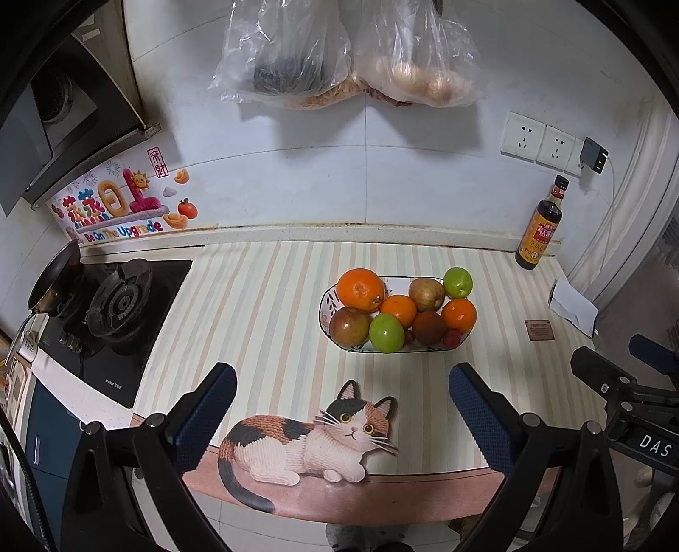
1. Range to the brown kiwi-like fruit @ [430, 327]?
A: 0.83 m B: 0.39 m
B: 0.39 m
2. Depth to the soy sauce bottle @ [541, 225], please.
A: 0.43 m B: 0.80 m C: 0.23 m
A: 0.43 m
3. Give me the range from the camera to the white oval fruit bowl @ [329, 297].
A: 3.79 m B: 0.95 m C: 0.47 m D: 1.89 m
C: 0.47 m
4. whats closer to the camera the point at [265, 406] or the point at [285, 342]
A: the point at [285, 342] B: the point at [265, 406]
B: the point at [265, 406]
